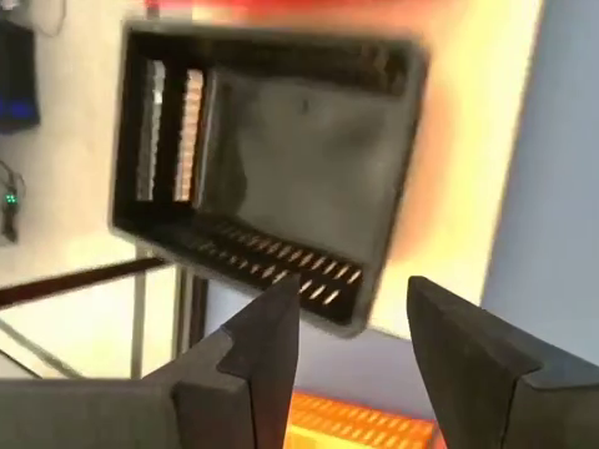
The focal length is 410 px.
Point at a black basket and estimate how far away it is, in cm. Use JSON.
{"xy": [268, 116], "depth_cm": 22.5}
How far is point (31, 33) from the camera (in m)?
1.80
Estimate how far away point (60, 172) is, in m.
1.83
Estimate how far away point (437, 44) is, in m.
0.17
